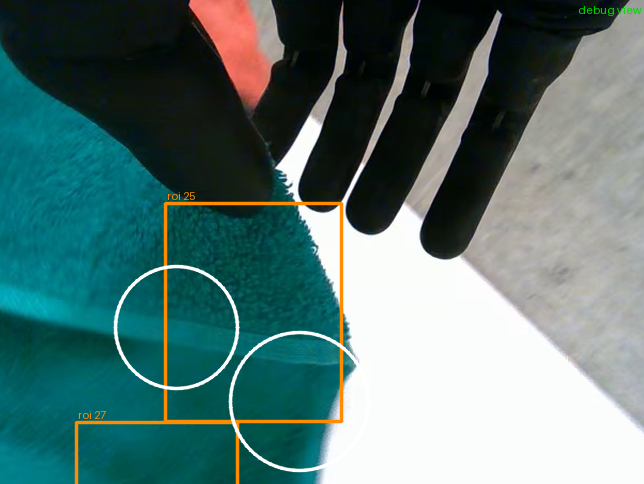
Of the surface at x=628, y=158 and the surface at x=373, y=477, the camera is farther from the surface at x=628, y=158.
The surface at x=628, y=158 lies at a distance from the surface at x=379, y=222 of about 19.2 inches.
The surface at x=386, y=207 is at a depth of 5.3 inches.
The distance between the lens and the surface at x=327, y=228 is 16.4 inches.
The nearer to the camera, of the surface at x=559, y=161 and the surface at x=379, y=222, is the surface at x=379, y=222.
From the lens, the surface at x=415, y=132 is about 5.1 inches away.
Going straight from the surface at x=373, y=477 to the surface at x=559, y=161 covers 18.2 inches.
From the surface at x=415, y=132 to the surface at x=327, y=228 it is 11.3 inches.
